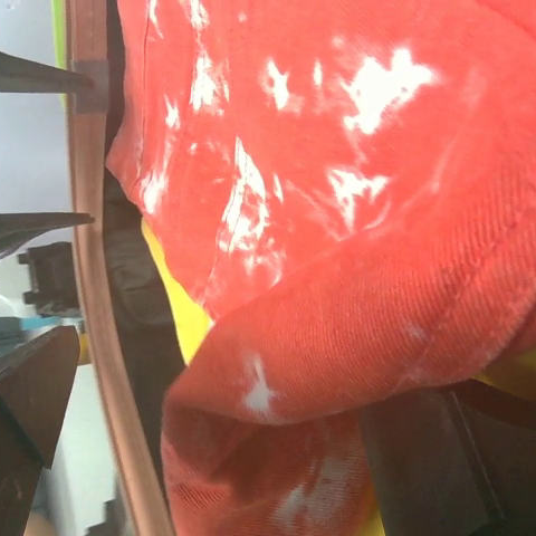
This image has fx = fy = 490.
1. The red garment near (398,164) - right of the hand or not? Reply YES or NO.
YES
